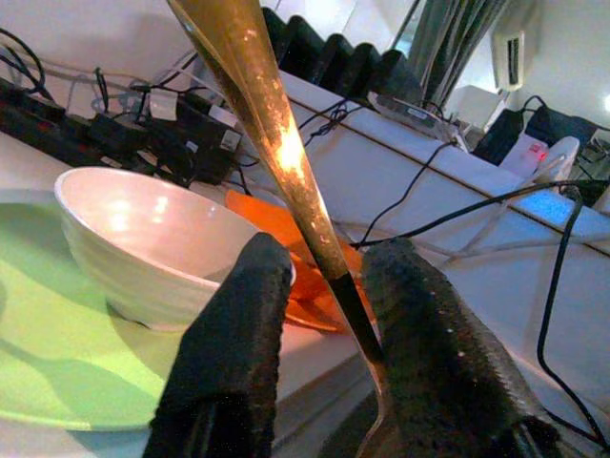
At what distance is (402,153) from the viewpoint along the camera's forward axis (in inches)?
22.26

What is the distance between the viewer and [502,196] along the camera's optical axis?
457 millimetres

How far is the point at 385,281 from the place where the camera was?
0.084 meters

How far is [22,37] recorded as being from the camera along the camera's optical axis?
0.568 meters

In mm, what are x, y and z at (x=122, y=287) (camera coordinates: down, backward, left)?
(33, -206, 98)

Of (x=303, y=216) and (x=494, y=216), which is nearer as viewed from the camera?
(x=303, y=216)

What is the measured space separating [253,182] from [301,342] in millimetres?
412

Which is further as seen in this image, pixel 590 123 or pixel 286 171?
pixel 590 123

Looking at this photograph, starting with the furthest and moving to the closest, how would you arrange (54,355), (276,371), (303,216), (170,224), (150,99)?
1. (150,99)
2. (170,224)
3. (54,355)
4. (303,216)
5. (276,371)

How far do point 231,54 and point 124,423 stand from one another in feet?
0.553

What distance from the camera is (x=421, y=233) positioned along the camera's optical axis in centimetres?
49.4

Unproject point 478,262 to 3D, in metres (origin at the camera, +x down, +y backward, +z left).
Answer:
(0.048, -0.507, -0.235)

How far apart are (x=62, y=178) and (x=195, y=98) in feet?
1.639

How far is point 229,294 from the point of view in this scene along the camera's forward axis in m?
0.074

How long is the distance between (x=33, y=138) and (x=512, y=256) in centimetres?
61.3

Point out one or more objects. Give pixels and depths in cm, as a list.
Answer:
- white bowl (152, 239): 29.7 cm
- long golden utensil (277, 135): 8.2 cm

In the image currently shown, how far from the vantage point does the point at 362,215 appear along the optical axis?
1.942ft

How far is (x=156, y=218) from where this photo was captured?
0.303m
